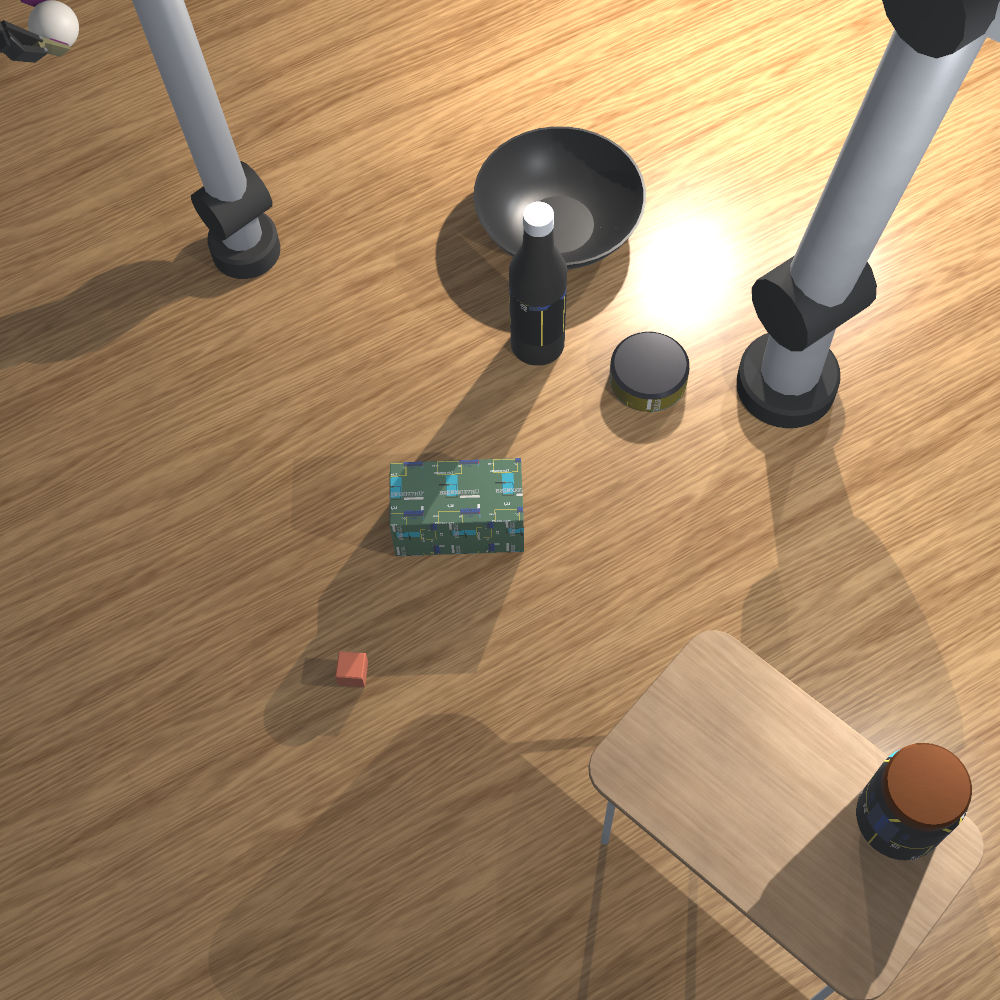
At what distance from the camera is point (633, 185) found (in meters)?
1.68

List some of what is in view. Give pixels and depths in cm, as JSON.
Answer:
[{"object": "bowl", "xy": [569, 182], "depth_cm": 172.9}, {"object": "ball", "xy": [54, 22], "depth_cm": 169.7}]

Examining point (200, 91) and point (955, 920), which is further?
point (200, 91)

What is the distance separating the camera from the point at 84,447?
159.6 cm

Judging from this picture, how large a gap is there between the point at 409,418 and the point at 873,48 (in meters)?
0.76

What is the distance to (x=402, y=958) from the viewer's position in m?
1.35

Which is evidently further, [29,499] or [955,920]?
[29,499]

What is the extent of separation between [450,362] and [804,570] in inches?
17.52

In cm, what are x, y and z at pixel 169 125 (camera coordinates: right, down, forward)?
(-39.9, -45.2, 179.1)

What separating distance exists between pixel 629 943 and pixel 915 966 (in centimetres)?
25.8

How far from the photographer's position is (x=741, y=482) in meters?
1.56

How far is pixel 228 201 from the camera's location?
5.213ft

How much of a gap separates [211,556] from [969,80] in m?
1.07

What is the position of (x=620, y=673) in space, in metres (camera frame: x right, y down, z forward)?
(0.119, 0.172, 1.470)

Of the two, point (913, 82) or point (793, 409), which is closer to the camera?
point (913, 82)

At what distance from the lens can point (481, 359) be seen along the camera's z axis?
1.64 metres

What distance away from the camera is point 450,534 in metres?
1.49

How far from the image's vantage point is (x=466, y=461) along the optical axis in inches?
58.82
